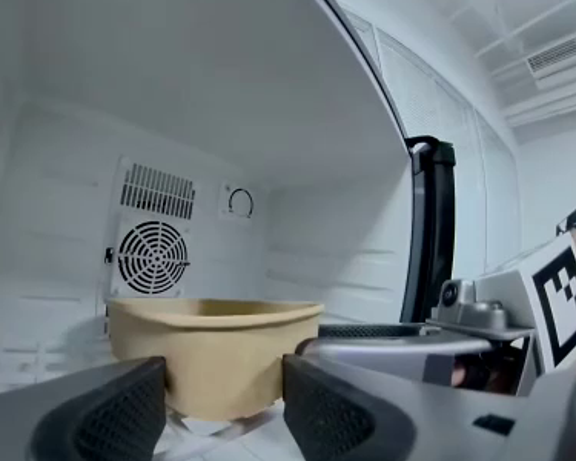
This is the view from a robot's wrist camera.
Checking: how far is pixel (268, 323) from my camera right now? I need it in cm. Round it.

9 cm

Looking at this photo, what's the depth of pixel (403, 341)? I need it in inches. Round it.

4 in

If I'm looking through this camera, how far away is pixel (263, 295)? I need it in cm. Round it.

34 cm

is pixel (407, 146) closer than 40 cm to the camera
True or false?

true

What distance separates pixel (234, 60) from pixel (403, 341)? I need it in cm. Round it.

19 cm

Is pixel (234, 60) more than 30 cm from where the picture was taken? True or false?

false

